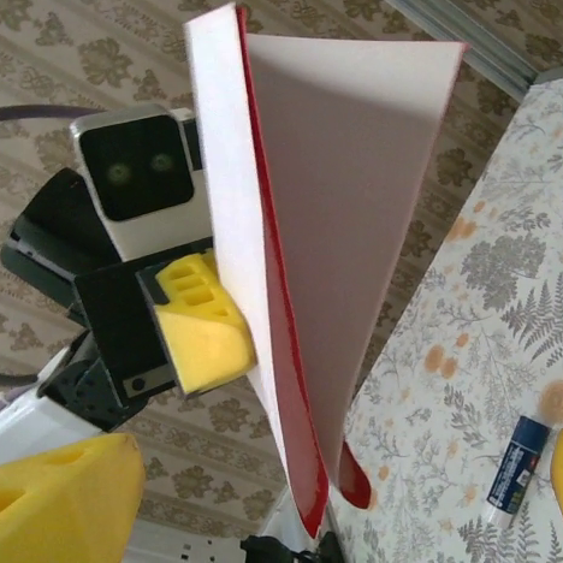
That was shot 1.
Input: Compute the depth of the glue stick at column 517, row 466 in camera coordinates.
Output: approximately 40.9 cm
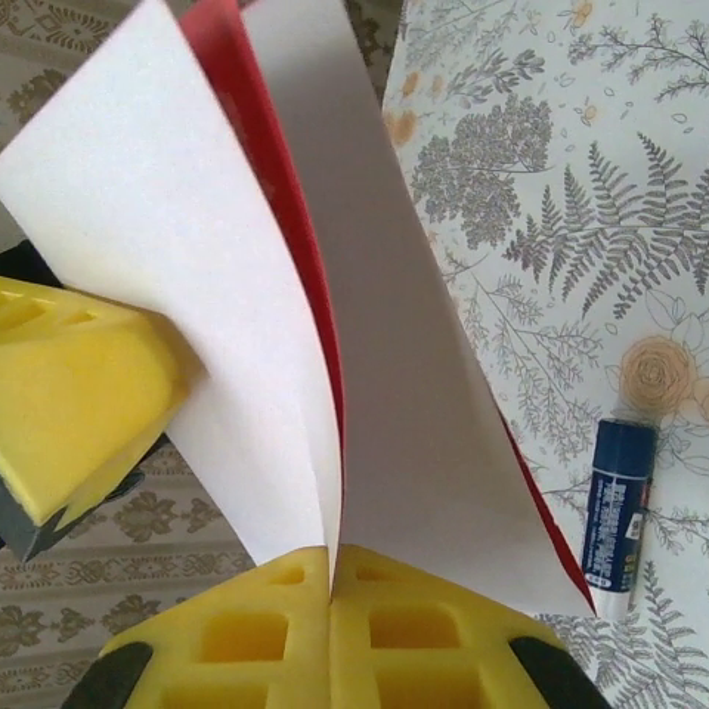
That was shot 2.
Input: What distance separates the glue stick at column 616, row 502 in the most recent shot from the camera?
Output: approximately 27.8 cm
